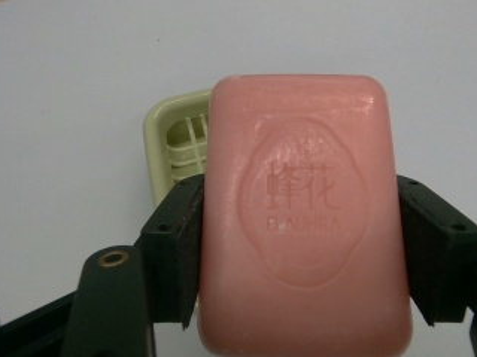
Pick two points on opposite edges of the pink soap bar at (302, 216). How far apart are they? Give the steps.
Real size ≈ 4.9 cm
Edges: (204, 216), (398, 216)
Size in the image = 398 − 204 = 194 px
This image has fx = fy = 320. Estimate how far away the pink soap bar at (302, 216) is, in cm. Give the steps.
Distance = focal length × real size / size in the image = 320 × 4.9 / 194 = 8.1 cm
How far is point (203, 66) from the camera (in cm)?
23.7
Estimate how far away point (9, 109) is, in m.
0.222
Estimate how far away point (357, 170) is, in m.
0.081
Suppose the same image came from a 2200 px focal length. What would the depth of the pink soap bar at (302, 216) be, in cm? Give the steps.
Distance = focal length × real size / size in the image = 2200 × 4.9 / 194 = 55.6 cm
